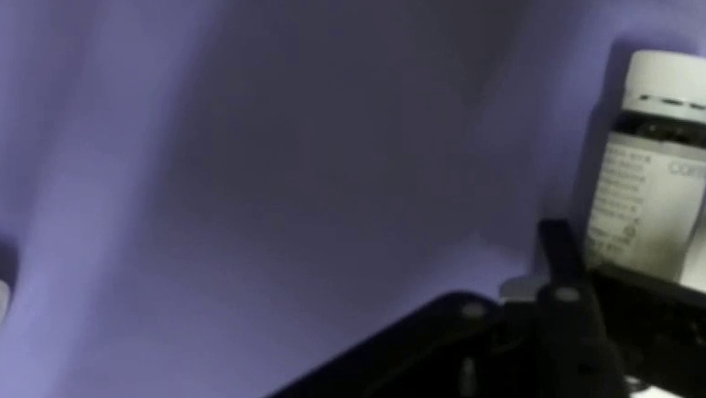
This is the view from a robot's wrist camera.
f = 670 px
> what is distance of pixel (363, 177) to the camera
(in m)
About 0.170 m.
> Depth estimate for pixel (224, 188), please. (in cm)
Roughly 17.3 cm.
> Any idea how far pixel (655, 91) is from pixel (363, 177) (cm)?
Straight line: 7.3 cm.
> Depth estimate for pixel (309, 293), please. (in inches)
Close to 6.9 in.
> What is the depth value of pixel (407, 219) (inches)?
The camera is 6.7 in from pixel (407, 219).
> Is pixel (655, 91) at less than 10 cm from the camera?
No
